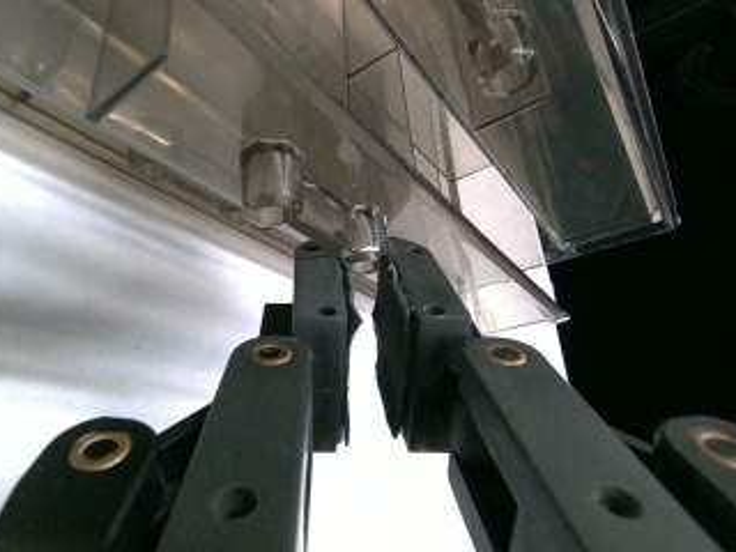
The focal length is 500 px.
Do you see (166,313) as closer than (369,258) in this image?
No

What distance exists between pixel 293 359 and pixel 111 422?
0.080 ft

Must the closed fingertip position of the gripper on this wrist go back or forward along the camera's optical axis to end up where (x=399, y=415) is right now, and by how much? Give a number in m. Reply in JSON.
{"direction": "back", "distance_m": 0.028}

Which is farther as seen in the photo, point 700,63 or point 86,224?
point 700,63

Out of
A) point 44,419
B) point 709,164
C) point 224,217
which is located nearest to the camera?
point 44,419

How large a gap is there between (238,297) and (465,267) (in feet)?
0.211

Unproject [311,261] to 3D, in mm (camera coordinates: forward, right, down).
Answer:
(92, -11, -3)

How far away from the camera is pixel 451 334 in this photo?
7.8cm

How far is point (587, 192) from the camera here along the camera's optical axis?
145mm

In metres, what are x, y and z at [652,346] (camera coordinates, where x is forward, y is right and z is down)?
(1.002, 0.541, 0.135)

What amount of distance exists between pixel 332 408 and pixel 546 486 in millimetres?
34

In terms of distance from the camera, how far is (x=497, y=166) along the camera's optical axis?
126 millimetres

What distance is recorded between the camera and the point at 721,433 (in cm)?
6.3

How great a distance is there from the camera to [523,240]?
0.170 meters

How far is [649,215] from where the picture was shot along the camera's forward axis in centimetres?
15.9

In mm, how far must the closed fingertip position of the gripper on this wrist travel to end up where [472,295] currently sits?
35

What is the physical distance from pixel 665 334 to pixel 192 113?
1.122 metres

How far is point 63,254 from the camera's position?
0.324 feet

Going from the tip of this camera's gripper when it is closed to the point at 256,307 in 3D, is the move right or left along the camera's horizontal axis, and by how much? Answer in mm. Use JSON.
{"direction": "left", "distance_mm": 33}

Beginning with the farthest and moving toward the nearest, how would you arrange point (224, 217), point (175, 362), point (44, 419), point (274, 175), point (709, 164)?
point (709, 164) > point (224, 217) > point (175, 362) > point (44, 419) > point (274, 175)

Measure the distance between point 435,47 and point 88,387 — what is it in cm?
9.5

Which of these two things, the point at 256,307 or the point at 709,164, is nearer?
the point at 256,307

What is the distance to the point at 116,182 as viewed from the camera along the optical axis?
11.4 centimetres

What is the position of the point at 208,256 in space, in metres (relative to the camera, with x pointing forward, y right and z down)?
(0.133, -0.044, -0.005)

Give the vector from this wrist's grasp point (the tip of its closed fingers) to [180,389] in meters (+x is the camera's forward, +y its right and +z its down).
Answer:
(0.003, -0.044, 0.025)

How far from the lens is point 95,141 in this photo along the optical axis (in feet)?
0.358

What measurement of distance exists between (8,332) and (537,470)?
3.56 inches
